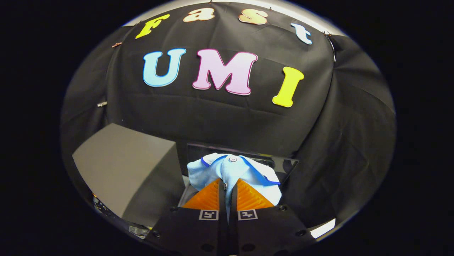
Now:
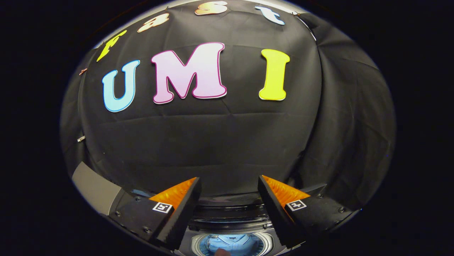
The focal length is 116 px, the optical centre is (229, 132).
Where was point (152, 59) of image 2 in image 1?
[198, 53]
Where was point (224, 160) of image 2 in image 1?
[233, 142]
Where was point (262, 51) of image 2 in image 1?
[284, 68]
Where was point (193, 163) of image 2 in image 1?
[208, 140]
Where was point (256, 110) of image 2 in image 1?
[267, 110]
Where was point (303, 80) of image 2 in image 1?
[310, 95]
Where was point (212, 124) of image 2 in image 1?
[233, 114]
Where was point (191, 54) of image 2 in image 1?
[231, 58]
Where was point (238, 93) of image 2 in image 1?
[258, 95]
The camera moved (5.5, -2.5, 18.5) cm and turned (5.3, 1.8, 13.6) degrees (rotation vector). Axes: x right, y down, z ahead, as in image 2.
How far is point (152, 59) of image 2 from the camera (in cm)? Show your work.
Match in image 1: (198, 53)
Lens distortion: too large to triangulate
Estimated depth ≈ 35.1 cm
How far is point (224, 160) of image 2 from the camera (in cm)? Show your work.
Match in image 1: (233, 142)
Lens distortion: small
Without the rotation = (233, 142) rotated by (-5.3, -1.8, -13.6) degrees = (233, 152)
Parallax in x = 233 - 224 = 9 px, too small to triangulate
Estimated depth ≈ 61.1 cm
